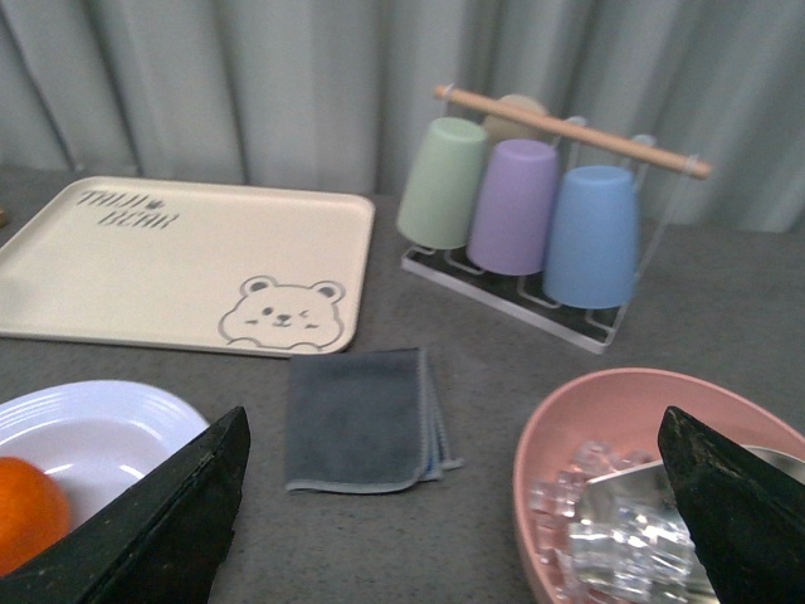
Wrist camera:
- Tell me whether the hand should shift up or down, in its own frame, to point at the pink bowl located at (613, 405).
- down
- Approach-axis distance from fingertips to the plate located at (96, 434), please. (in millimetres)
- 197 mm
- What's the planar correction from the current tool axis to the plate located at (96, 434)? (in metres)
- 0.238 m to the left and 0.198 m down
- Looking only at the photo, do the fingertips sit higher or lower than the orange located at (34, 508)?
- higher
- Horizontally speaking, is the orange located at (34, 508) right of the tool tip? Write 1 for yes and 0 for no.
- 0
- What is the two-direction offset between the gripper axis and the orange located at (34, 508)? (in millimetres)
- 227 mm to the left and 181 mm down
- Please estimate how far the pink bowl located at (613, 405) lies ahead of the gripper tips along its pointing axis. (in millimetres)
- 193 mm
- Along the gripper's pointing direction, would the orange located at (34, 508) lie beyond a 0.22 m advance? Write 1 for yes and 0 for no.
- 0
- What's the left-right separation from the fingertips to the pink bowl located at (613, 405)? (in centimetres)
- 13.8 cm to the right
